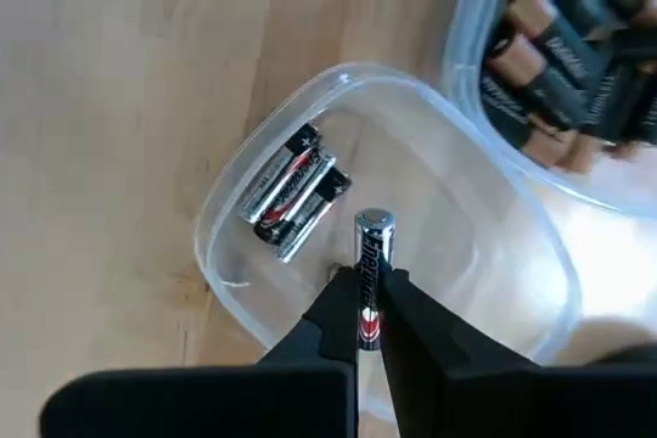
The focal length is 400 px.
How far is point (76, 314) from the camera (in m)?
0.155
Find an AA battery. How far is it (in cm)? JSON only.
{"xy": [372, 248], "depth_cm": 10.2}
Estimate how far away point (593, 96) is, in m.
0.159
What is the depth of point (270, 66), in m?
0.143
